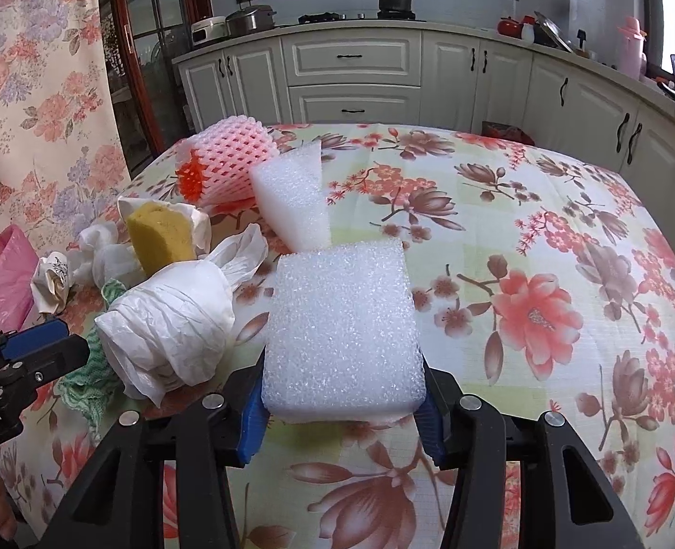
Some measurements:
Q: Assess if the spot at (422, 326) is at a larger distance from the camera than the spot at (142, 181). Reply YES or NO.
A: NO
Q: For this image, determine the depth of the spot at (322, 367). Measure in inches. Digits only.
A: 3.6
Q: From the camera, how far is the spot at (308, 497)? Measure in inches. Digits only.
A: 4.5
